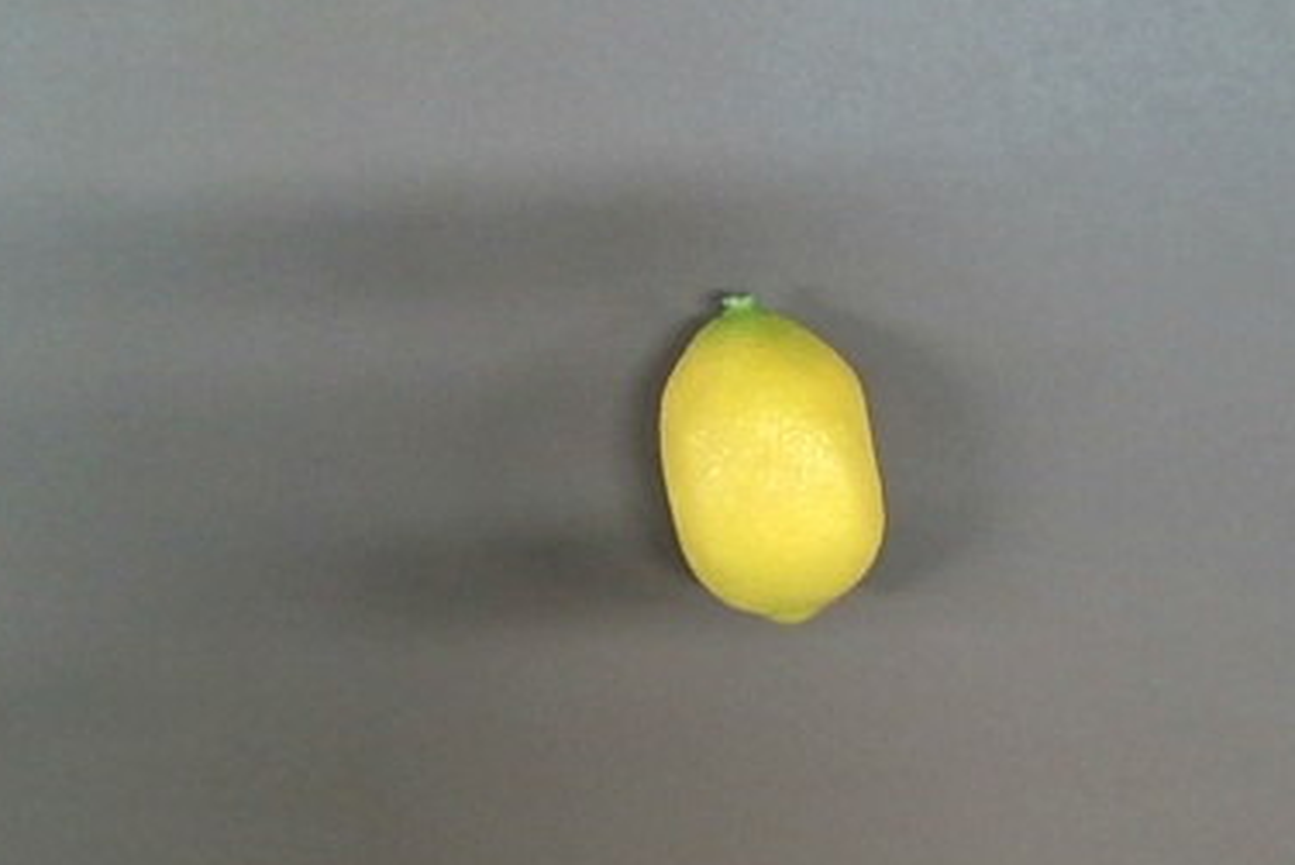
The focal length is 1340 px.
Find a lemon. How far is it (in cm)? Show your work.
Pixel: (773, 487)
Edge pixels: (740, 299), (797, 621)
Size in pixels = sqrt((797 - 740)^2 + (621 - 299)^2) = 327 px
Real size: about 9.3 cm
Distance = focal length * real size / size in pixels = 1340 * 9.3 / 327 = 38.1 cm
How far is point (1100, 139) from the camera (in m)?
0.37
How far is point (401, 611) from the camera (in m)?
0.42
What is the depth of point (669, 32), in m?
0.37
